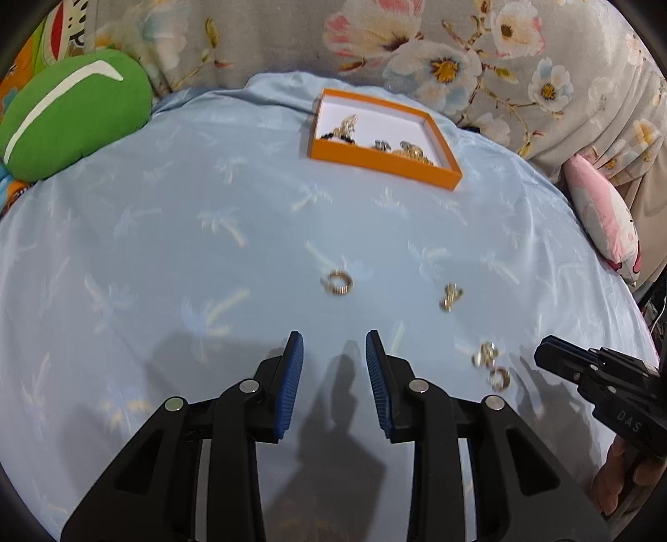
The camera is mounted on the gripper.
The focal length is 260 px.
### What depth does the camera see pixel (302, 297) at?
6 in.

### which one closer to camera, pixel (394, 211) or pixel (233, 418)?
Pixel (233, 418).

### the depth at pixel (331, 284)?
7 in.

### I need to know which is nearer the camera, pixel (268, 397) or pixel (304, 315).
Pixel (268, 397).

